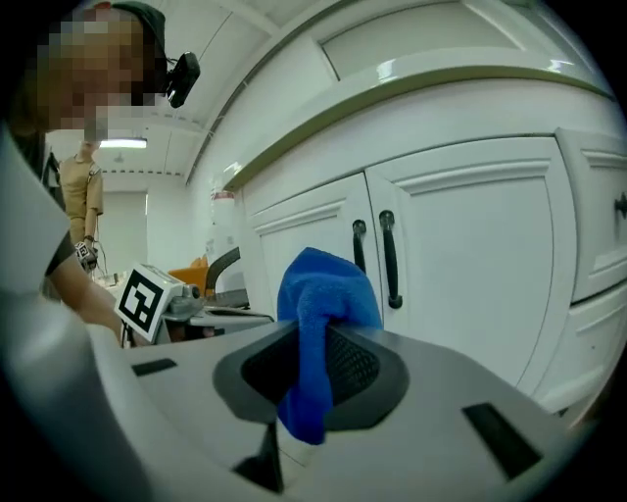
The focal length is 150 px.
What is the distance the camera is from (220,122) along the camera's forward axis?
1.669 metres

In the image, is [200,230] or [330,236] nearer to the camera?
[330,236]

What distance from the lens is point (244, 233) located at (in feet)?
1.160

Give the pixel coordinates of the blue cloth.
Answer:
(328, 294)

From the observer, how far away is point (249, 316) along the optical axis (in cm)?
18.1

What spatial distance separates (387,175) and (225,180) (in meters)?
0.367

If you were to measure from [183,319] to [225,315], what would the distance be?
62 mm

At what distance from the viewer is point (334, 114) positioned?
0.571ft

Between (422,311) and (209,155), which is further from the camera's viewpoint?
(209,155)

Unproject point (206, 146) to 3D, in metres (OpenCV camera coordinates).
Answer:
(-1.990, -1.895, 2.072)

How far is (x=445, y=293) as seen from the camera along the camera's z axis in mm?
139

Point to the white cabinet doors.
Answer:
(461,254)

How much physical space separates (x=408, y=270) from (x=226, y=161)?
83.12 inches

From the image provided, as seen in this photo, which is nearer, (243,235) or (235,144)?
(243,235)

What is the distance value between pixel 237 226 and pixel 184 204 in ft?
13.042

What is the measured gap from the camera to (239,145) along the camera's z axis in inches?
51.94

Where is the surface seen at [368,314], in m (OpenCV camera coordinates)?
(0.041, 0.049, 0.101)

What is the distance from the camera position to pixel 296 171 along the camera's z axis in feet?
0.795

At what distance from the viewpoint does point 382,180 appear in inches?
6.61
